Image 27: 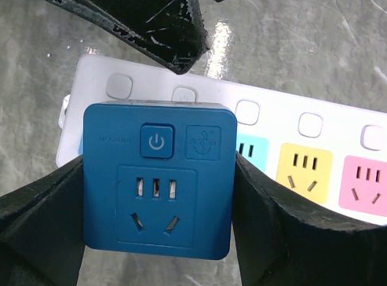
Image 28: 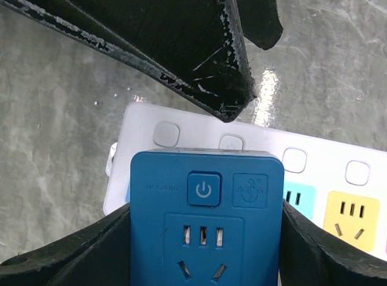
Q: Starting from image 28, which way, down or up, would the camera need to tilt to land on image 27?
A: down
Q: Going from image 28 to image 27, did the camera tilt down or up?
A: down
